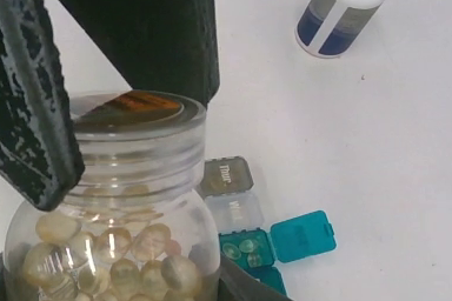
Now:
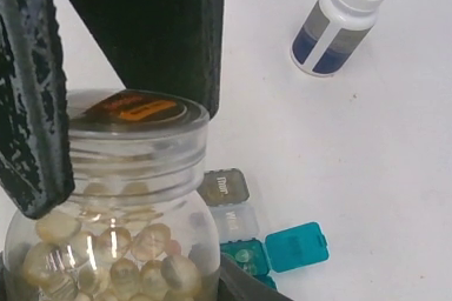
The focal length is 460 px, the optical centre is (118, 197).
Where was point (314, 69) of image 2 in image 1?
[320, 51]
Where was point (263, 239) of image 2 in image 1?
[267, 229]
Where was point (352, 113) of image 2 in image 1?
[360, 96]
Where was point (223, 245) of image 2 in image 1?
[226, 236]
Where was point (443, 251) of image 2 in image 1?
out of view
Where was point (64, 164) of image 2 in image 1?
moved
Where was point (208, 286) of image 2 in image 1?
on the gripper
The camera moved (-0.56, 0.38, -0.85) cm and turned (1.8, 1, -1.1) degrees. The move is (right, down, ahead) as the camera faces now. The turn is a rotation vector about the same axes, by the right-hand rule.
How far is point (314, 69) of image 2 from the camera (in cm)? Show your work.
Match in image 1: (320, 51)
Lens distortion: small
With the camera's turn undone = (320, 51) rotated by (-1.8, -1, 1.1) degrees = (311, 72)
Disparity in x = 311 − 314 = -3 px, too small to triangulate
Estimated depth ≈ 42.1 cm
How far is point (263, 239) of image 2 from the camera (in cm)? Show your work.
Match in image 1: (267, 229)
Lens distortion: small
With the camera's turn undone = (267, 229) rotated by (-1.8, -1, 1.1) degrees = (258, 246)
Disparity in y = 246 − 239 = 7 px, too small to triangulate
Estimated depth ≈ 35.8 cm
